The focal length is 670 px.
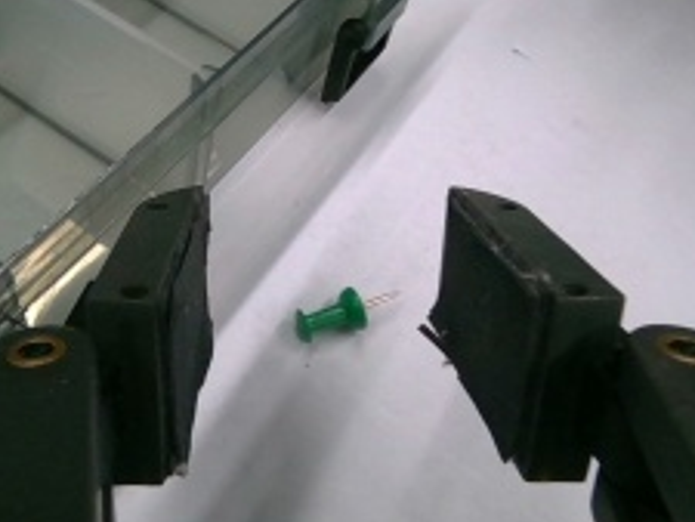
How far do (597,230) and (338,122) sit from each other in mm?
70

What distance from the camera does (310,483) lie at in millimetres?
124

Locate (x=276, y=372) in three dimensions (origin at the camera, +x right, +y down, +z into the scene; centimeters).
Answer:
(-1.4, 2.2, 13.2)

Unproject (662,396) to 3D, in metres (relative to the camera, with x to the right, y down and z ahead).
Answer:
(0.028, 0.012, 0.063)

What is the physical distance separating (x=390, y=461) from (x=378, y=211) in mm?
58

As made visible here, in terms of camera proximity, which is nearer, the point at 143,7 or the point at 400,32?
the point at 143,7

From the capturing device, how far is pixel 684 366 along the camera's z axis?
67mm

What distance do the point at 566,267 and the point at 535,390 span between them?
0.047 ft

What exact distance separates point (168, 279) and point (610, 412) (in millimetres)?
50

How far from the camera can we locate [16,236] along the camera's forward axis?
0.131 m

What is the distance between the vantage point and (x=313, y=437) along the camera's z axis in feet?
0.420

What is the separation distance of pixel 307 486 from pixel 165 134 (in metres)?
0.068

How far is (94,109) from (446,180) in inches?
3.36

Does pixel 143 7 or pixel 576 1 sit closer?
pixel 143 7

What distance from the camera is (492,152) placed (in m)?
0.178

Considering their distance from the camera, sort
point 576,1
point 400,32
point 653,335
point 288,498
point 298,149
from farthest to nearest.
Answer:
1. point 576,1
2. point 400,32
3. point 298,149
4. point 288,498
5. point 653,335

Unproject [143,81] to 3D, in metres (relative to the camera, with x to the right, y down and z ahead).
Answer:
(-0.037, -0.033, 0.118)

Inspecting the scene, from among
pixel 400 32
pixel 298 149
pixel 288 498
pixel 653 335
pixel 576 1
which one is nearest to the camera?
pixel 653 335

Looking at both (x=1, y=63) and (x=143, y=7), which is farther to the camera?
(x=143, y=7)

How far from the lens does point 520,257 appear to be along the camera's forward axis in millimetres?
80

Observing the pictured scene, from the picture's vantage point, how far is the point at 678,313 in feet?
0.548

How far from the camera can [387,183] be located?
0.537 feet

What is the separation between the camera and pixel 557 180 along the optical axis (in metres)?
0.179
